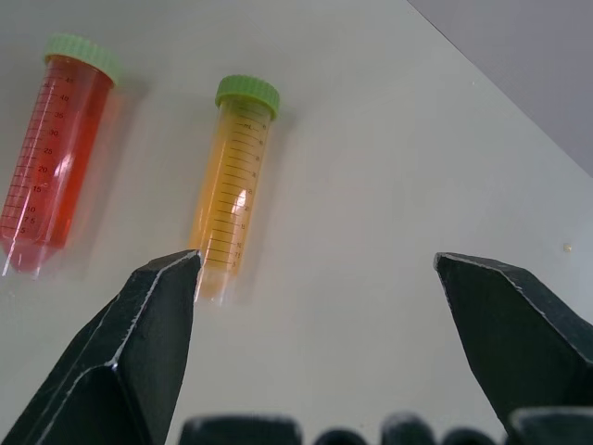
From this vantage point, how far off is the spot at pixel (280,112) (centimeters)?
23.3 cm

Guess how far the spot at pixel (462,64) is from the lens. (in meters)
0.279 m

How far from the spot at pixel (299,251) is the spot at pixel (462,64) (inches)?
7.8 in

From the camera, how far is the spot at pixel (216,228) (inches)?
7.5 in

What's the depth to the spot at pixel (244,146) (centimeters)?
19.8 cm

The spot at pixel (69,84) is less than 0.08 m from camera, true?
Nope

